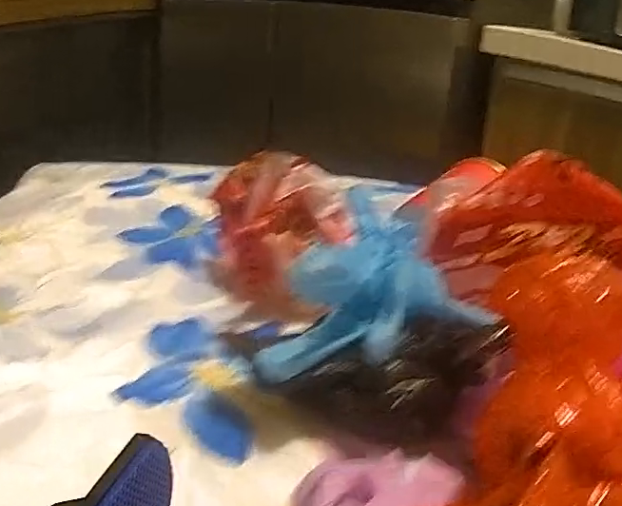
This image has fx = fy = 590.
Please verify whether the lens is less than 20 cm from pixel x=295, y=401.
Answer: no
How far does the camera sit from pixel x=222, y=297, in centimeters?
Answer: Looks like 34.0 cm.
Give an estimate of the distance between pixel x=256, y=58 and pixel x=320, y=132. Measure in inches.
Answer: approx 8.0 in
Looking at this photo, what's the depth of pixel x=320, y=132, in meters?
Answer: Its depth is about 1.067 m.
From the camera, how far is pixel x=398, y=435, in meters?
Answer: 0.232 m or so.
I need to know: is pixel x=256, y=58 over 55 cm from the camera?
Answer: yes
